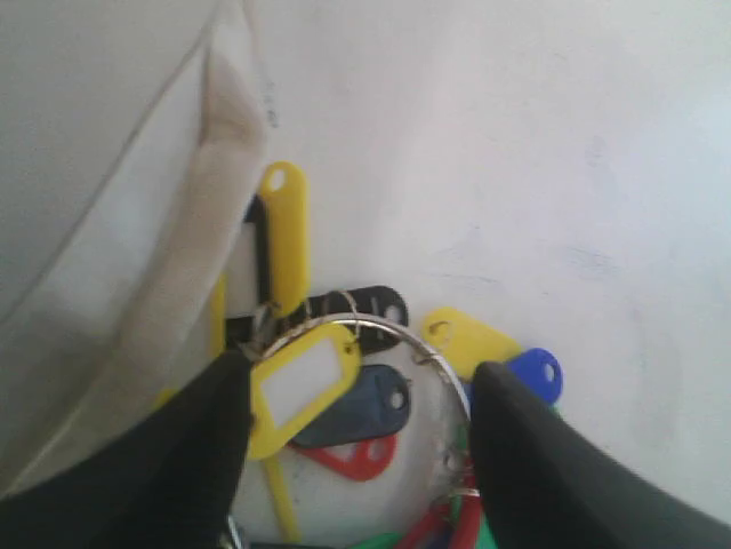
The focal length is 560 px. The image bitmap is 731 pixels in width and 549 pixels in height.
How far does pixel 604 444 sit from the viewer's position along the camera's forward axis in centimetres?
23.0

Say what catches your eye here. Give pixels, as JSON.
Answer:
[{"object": "ring", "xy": [377, 326]}]

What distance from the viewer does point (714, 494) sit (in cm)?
25.2

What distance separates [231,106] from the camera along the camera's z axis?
153 mm

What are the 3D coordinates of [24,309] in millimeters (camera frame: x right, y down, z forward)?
(-70, 12, 116)

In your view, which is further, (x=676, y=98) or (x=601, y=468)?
(x=676, y=98)

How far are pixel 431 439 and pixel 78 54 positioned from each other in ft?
0.547

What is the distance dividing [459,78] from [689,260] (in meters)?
0.151

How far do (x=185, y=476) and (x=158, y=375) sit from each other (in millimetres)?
66

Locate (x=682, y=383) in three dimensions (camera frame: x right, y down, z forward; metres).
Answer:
(0.145, 0.061, 0.260)

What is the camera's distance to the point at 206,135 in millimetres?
151

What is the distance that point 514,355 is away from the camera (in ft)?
0.709

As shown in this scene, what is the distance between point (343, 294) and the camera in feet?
0.618

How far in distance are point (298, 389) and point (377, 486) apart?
0.045 m

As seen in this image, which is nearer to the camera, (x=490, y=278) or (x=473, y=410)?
(x=473, y=410)

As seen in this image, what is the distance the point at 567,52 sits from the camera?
0.284 m

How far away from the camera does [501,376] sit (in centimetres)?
10.8

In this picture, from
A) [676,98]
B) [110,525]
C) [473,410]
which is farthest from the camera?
[676,98]
